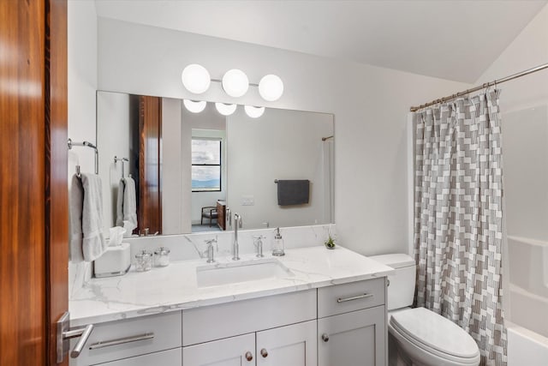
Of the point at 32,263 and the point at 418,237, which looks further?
the point at 418,237

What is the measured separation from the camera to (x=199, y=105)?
1639mm

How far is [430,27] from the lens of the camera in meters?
1.90

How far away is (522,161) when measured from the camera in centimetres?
210

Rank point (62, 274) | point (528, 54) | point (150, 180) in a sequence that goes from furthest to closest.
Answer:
point (528, 54), point (150, 180), point (62, 274)

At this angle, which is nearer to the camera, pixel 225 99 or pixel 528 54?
pixel 225 99

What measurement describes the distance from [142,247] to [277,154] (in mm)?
1015

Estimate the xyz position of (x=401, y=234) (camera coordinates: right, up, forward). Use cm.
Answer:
(106, -43, 221)

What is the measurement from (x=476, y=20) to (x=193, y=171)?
2.25 m

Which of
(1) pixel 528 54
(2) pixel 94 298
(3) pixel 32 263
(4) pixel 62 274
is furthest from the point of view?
(1) pixel 528 54

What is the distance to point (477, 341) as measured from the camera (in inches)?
67.5

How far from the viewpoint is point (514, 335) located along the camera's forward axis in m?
1.55

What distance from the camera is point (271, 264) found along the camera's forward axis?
1.61 meters

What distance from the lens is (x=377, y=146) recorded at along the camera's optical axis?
83.7 inches

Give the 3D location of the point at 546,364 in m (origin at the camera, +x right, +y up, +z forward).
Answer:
(1.45, -0.97, 1.41)

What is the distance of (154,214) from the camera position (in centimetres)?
154

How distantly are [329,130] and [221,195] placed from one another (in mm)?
924

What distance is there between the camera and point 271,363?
117 cm

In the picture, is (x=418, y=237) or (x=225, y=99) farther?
(x=418, y=237)

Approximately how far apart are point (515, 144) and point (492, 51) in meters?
0.79

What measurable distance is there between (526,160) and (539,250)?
2.25 feet

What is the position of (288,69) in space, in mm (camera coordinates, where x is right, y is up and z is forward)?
(98, 790, 1838)

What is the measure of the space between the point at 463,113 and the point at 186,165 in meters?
1.89
